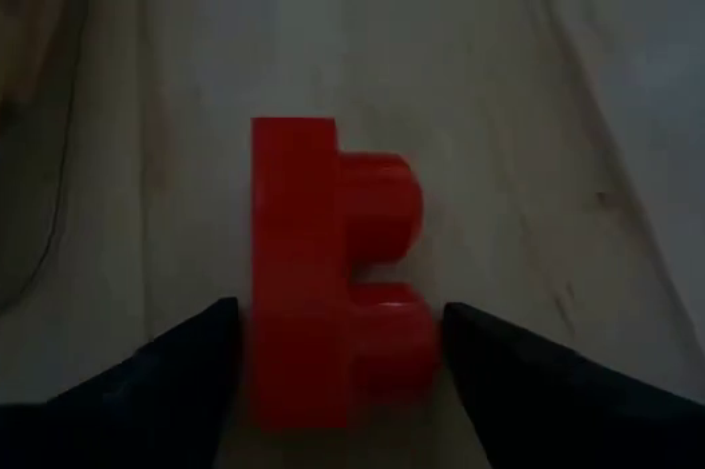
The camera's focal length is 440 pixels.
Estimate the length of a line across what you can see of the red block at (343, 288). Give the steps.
Actual span ≈ 5.8 cm
Opposite edges: (343, 152), (343, 425)
Apparent span = 425 − 152 = 273 px
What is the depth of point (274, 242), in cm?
8.7
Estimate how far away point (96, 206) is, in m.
0.119
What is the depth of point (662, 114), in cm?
12.3
